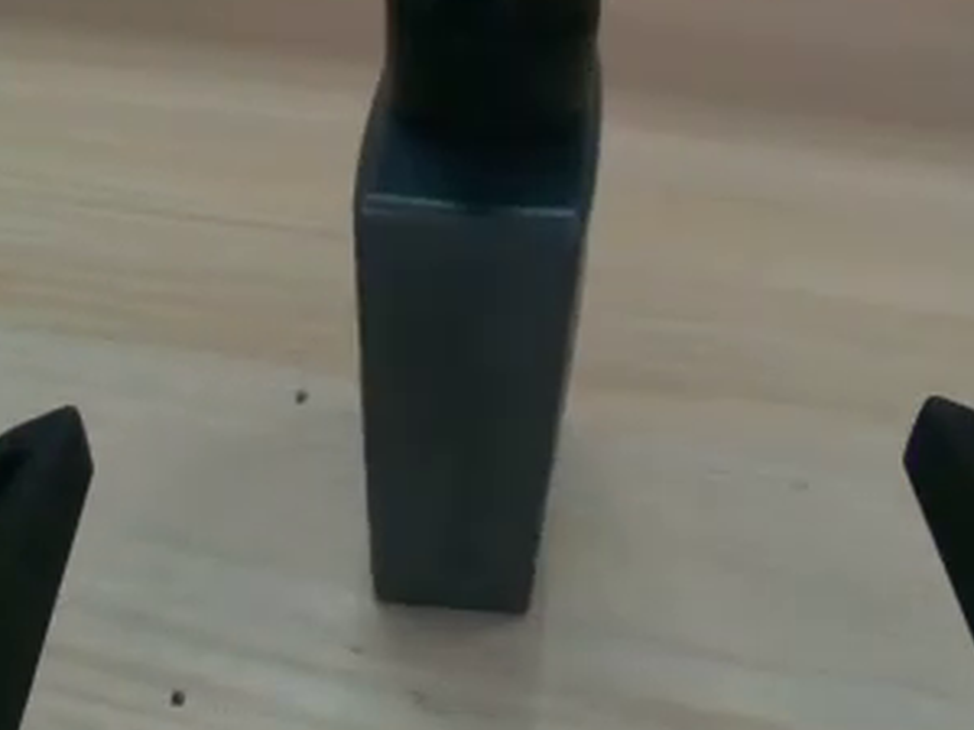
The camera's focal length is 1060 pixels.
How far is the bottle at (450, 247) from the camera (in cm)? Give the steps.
True size ≈ 3.3 cm
Opposite edges: (356, 238), (582, 260)
Apparent size = √((582 − 356)² + (260 − 238)²) = 227 px
Depth = focal length × true size / apparent size = 1060 × 3.3 / 227 = 15.4 cm
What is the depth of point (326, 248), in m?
0.316
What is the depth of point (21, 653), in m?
0.100
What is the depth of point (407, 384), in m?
0.177
